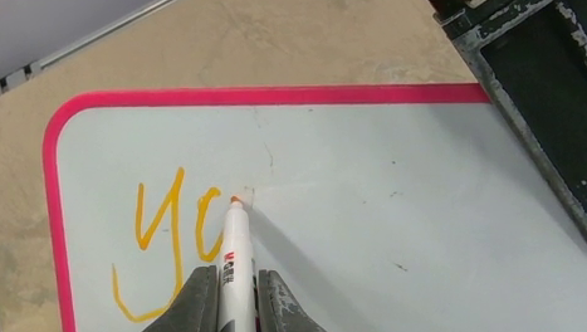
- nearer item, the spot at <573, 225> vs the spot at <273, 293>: spot at <273, 293>
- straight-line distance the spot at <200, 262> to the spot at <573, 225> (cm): 11.4
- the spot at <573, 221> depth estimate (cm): 15.8
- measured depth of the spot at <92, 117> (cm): 17.6
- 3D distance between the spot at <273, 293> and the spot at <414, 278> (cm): 6.4
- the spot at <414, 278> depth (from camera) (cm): 16.9
